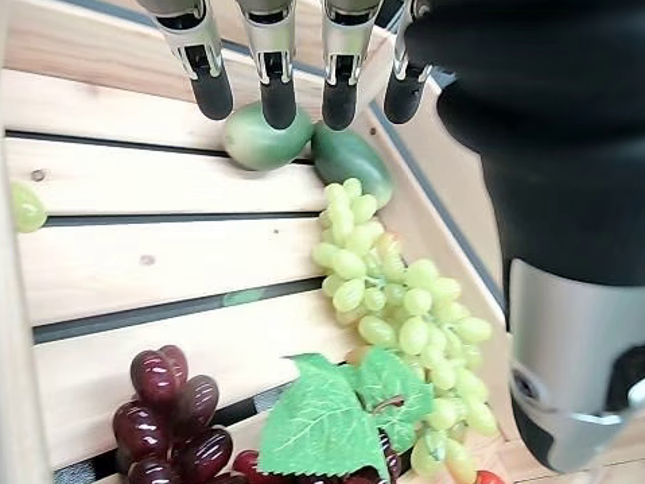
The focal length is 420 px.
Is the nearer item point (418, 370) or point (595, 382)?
point (595, 382)

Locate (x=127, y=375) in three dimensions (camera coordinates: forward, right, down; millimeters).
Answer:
(236, -111, 76)

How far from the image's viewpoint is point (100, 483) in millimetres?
203

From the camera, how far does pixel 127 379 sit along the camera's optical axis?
23.5cm

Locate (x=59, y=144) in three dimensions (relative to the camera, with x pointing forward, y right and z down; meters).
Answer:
(0.295, -0.183, -0.067)

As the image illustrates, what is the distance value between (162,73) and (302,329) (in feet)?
0.778

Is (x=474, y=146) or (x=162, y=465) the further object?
(x=162, y=465)

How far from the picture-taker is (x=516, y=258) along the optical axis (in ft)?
0.253

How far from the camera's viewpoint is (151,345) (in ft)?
0.828

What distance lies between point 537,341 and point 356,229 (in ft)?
0.910

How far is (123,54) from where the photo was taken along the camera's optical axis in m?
0.324

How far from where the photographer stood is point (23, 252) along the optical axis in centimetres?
24.5

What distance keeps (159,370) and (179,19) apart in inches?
6.28

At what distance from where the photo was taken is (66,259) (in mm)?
257

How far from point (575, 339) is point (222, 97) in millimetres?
143

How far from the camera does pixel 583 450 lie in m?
0.092

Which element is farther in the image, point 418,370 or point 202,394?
point 418,370
